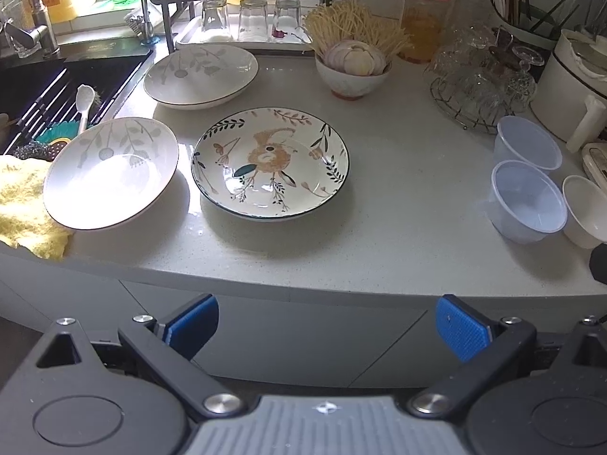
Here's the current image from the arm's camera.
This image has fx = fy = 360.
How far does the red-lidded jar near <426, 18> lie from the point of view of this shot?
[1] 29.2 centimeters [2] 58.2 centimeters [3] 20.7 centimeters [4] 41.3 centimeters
[2]

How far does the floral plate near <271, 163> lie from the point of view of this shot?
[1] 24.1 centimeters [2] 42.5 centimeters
[2]

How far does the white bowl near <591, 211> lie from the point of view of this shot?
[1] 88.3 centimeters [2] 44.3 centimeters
[2]

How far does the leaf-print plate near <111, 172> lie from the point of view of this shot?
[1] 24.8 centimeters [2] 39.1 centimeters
[2]

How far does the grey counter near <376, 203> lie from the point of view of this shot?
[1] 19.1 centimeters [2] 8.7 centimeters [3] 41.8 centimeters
[3]

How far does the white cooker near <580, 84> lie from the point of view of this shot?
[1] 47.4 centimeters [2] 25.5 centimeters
[1]

